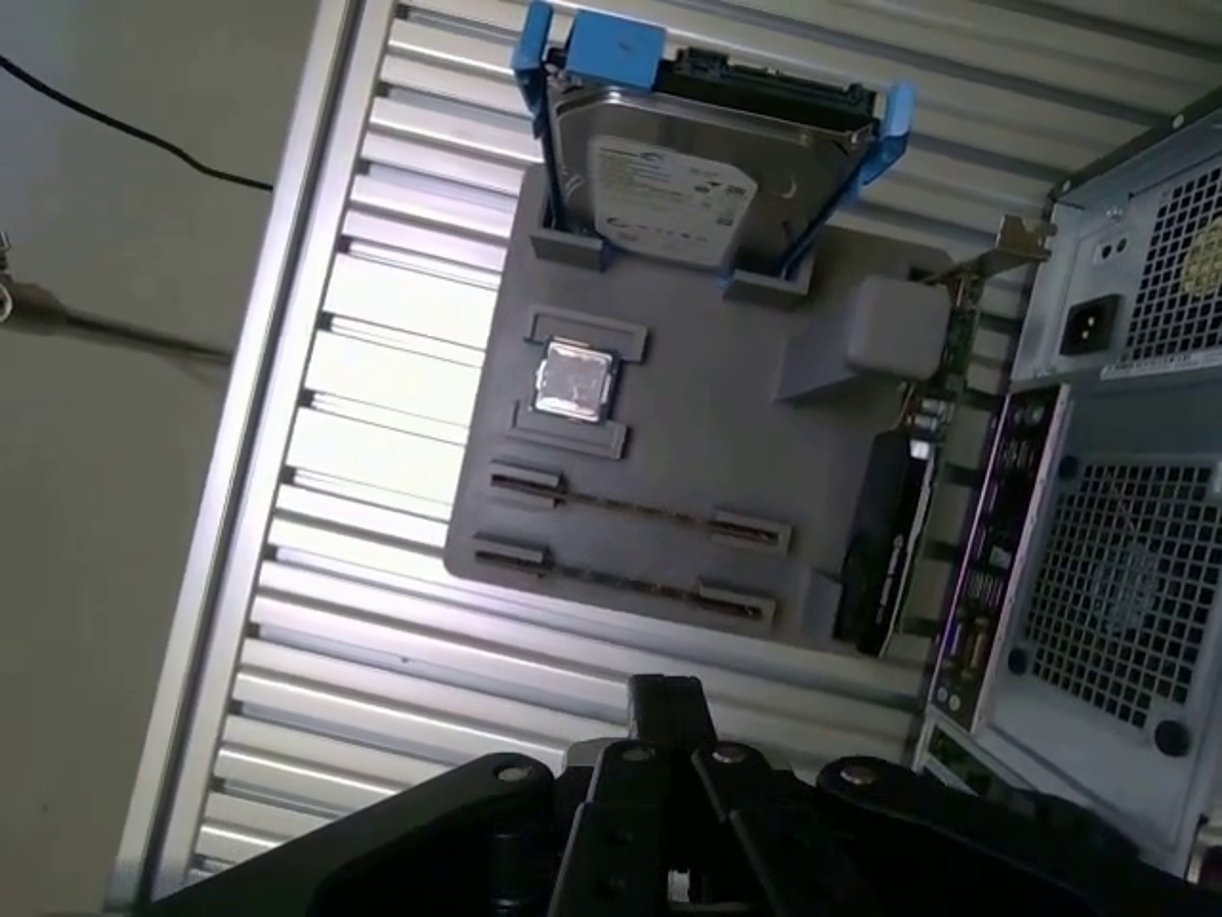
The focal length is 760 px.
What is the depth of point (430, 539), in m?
0.373
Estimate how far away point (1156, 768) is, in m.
0.227
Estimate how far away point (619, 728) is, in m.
0.374
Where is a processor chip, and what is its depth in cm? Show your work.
Pixel: (575, 381)
Endpoints: (537, 372), (611, 389)
Size in the image = √((611 − 537)² + (389 − 372)²) = 76 px
True size ≈ 3.6 cm
Distance from the camera = focal length × true size ÷ size in the image = 760 × 3.6 ÷ 76 = 36.0 cm
